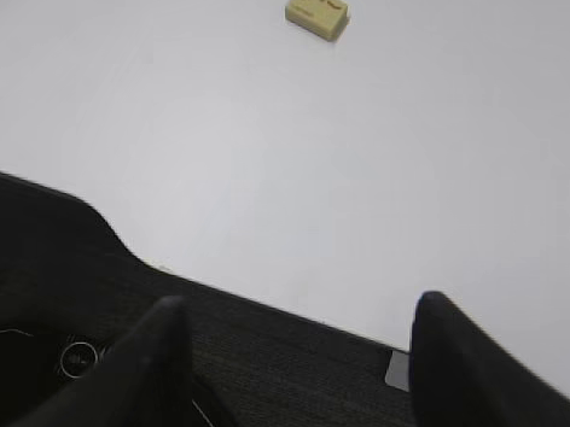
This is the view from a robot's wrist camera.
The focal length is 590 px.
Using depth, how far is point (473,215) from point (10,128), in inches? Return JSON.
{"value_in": 10.4}
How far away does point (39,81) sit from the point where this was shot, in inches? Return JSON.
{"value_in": 13.8}
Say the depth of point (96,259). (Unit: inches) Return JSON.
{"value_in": 40.7}
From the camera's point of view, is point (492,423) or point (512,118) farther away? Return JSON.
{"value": "point (512,118)"}
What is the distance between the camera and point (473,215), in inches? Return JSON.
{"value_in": 12.8}
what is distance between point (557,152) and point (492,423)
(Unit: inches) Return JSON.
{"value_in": 11.5}
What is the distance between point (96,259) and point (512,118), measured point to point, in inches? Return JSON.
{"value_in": 33.1}
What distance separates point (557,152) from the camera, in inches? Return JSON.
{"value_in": 13.1}
